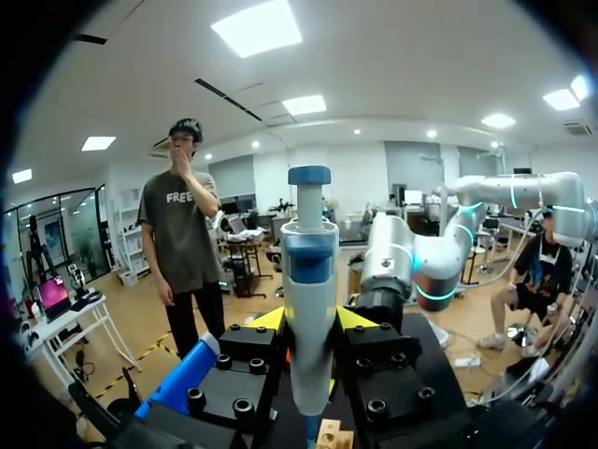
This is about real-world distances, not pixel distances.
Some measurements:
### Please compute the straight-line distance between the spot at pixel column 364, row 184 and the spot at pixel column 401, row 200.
1055 millimetres

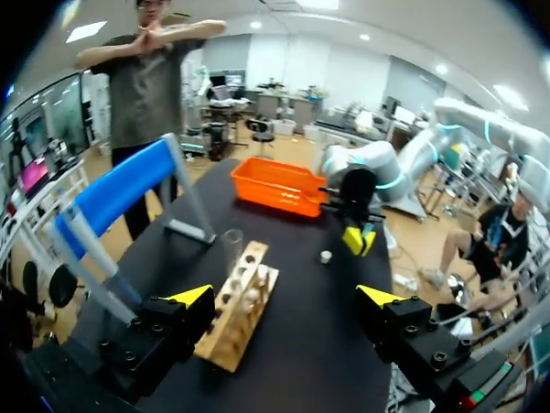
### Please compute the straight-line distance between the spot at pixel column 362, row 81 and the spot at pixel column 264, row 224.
5106 millimetres

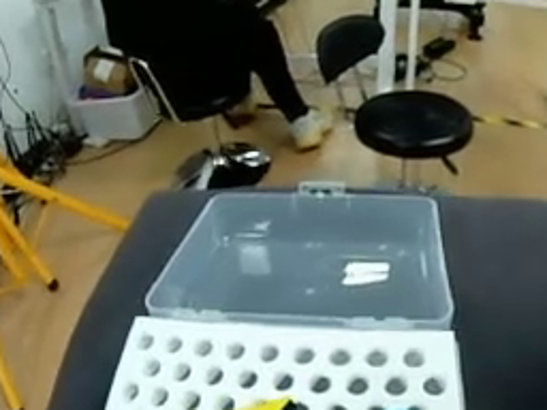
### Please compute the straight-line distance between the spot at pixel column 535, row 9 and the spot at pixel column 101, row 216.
3442 millimetres

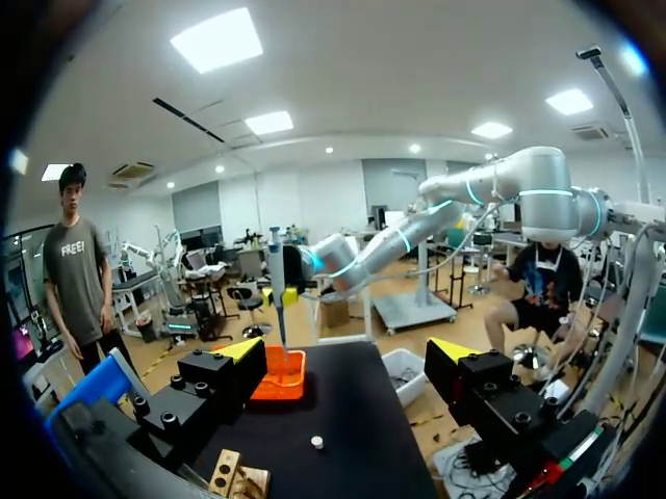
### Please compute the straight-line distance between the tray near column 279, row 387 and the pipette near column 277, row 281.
278 millimetres

